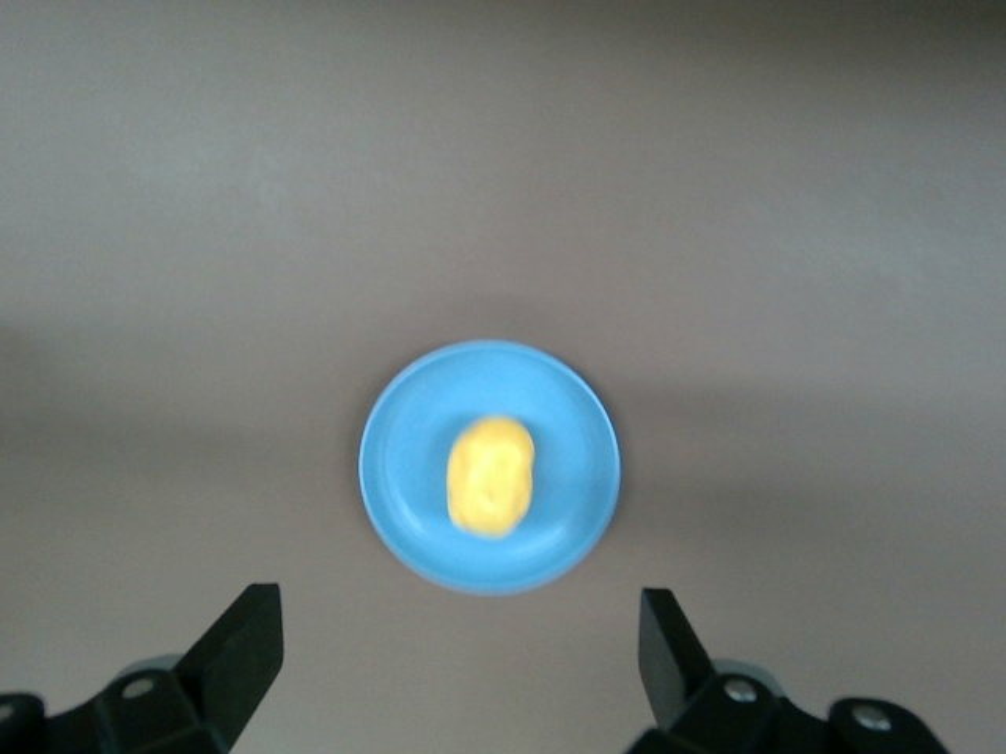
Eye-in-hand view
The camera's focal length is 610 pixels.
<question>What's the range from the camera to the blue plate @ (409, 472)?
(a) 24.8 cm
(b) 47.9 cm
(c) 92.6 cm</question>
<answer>b</answer>
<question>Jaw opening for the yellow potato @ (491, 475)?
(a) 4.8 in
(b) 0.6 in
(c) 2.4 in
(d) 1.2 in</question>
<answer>c</answer>
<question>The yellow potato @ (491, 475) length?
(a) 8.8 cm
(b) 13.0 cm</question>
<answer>a</answer>
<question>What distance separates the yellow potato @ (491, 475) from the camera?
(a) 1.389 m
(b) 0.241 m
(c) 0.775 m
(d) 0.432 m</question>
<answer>d</answer>
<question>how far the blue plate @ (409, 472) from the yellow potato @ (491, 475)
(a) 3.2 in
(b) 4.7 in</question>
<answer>a</answer>
